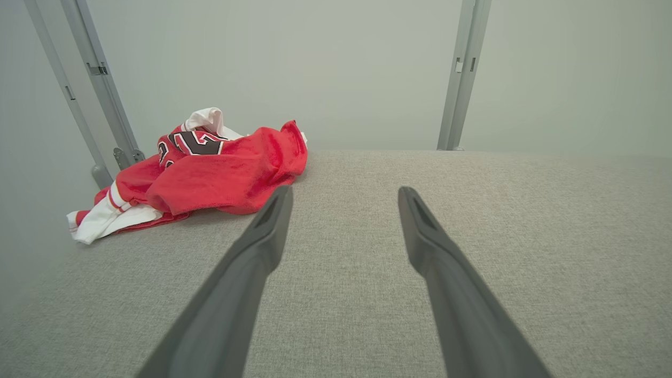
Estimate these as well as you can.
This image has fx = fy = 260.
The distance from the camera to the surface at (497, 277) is 23.4 centimetres.
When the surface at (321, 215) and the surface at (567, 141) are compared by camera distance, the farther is the surface at (567, 141).
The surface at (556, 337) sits 19.2 centimetres from the camera.
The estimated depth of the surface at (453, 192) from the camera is 34.6 centimetres.
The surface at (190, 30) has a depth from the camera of 64.5 centimetres.
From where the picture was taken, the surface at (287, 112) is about 75.6 centimetres away.
